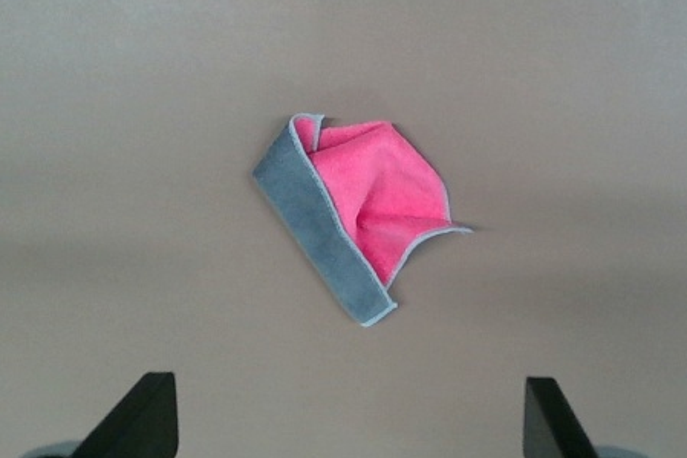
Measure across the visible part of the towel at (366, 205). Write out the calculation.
Physical size: about 17.0 cm
Endpoints: (302, 113), (405, 262)
Size in pixels = sqrt((405 - 302)^2 + (262 - 113)^2) = 181 px
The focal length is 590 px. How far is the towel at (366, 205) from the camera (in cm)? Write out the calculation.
Depth = focal length * physical size / size in pixels = 590 * 17.0 / 181 = 55.4 cm
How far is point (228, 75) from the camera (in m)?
0.548
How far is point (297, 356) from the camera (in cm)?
60.0
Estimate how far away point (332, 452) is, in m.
0.620
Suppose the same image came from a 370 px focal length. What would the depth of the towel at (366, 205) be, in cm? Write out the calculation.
Depth = focal length * physical size / size in pixels = 370 * 17.0 / 181 = 34.8 cm
